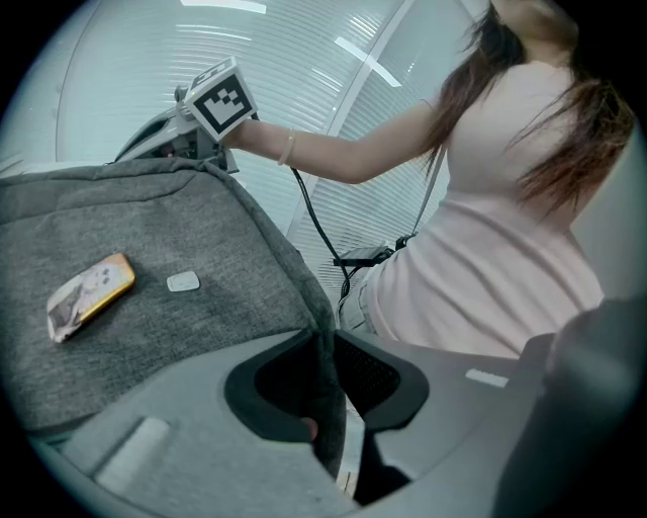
the spot at pixel column 343, row 192 vs the spot at pixel column 308, row 153, which is further away
A: the spot at pixel column 343, row 192
B: the spot at pixel column 308, row 153
A
the spot at pixel column 406, row 193 vs the spot at pixel column 250, row 165, which is further away
A: the spot at pixel column 406, row 193
B: the spot at pixel column 250, row 165
A
the spot at pixel column 206, row 180 vs the spot at pixel column 308, row 217, which is further away
A: the spot at pixel column 206, row 180
B: the spot at pixel column 308, row 217
B
Please determine how far apart the spot at pixel column 308, row 217 and the spot at pixel column 206, row 180 are.
A: 34.6 centimeters
B: 49.8 centimeters
B
Let me know whether the spot at pixel column 207, row 266 is farther from the camera than 4 centimeters.
A: Yes
B: No
A
